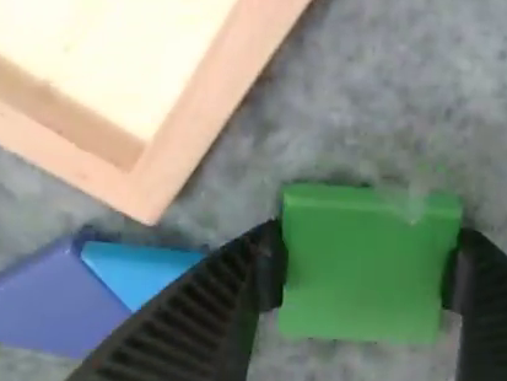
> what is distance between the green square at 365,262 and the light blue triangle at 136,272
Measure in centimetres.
about 4.9 centimeters
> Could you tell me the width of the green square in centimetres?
about 3.2 centimeters
